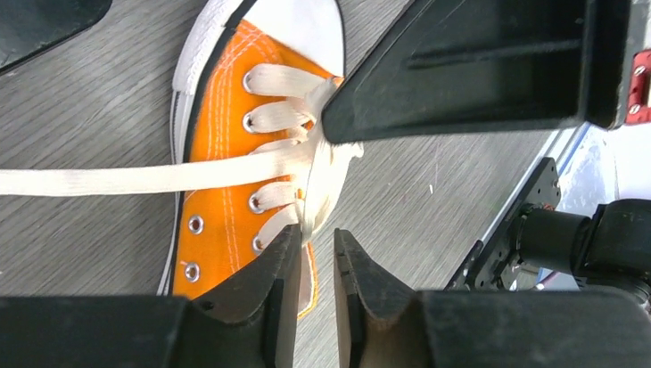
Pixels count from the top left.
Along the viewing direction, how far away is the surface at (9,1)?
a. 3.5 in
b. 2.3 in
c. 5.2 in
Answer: c
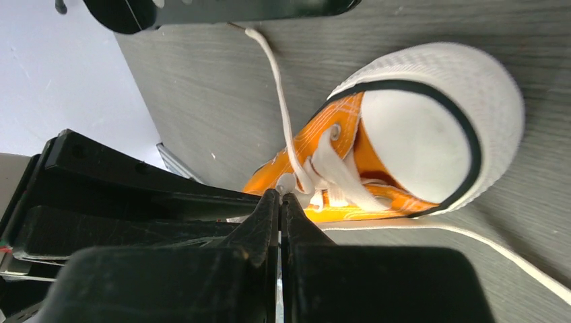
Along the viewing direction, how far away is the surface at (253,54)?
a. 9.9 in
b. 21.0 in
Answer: a
